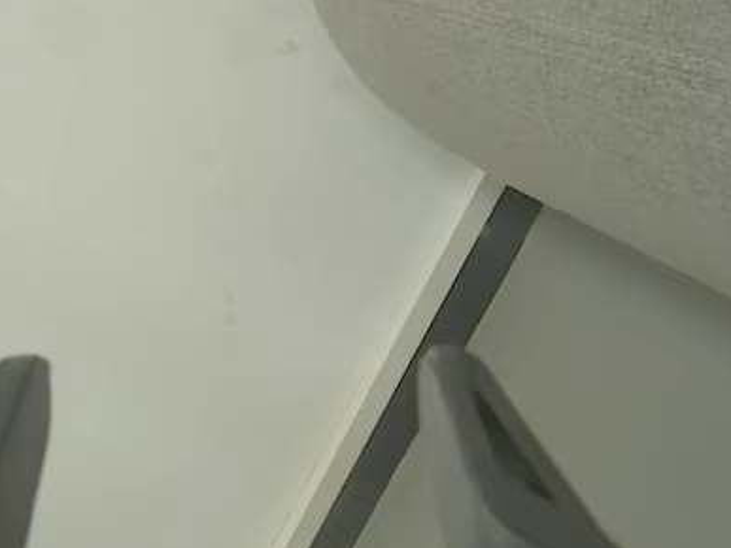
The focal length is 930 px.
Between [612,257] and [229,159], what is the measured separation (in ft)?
0.914

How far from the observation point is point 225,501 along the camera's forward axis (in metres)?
0.728

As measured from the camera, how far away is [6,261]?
58.5 centimetres

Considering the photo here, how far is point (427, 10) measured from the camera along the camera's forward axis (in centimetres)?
36.4

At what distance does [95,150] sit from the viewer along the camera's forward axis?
0.586 m

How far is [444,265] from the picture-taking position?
737mm

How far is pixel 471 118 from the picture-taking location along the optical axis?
1.296 feet

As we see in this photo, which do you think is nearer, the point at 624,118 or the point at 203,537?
the point at 624,118

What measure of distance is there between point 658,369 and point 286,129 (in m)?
0.291

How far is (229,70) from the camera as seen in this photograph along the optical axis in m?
0.606

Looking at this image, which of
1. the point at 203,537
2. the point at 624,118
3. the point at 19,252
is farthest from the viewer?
the point at 203,537

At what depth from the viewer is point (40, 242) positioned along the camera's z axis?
59.1 centimetres

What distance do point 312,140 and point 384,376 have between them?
20.8cm

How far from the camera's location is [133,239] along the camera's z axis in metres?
0.618

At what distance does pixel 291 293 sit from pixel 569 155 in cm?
38.2

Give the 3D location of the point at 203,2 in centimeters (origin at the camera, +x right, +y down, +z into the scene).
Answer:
(-10.2, -17.2, 58.4)

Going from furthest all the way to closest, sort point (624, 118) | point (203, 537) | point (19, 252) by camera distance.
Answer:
point (203, 537), point (19, 252), point (624, 118)

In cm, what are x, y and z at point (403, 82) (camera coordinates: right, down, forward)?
(1.8, -9.0, 44.5)

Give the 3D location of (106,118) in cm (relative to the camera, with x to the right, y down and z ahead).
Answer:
(-16.4, -9.9, 58.2)

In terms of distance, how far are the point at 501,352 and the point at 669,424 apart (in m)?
0.166

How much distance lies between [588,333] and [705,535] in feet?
0.550

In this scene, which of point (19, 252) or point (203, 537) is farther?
point (203, 537)
